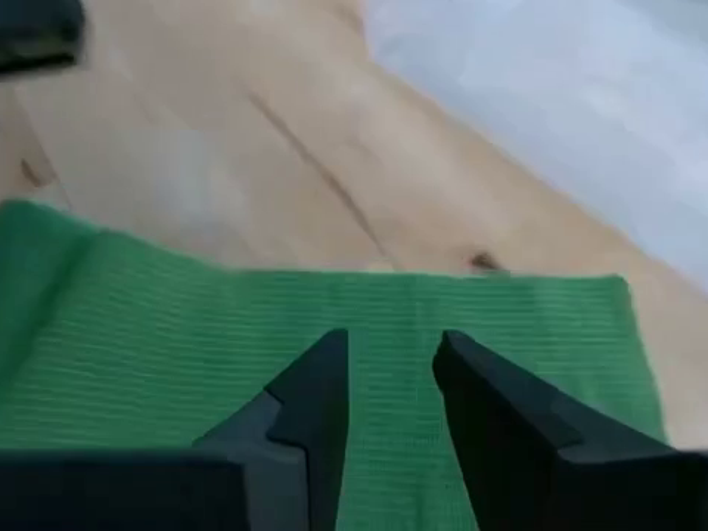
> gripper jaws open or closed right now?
open
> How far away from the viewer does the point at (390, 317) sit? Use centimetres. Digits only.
16.0
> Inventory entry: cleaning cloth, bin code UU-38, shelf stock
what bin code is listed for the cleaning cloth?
The listed bin code is UU-38.
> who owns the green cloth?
can't tell from the photo
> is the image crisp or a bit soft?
It's a bit soft, with the wood surface looking blurry.
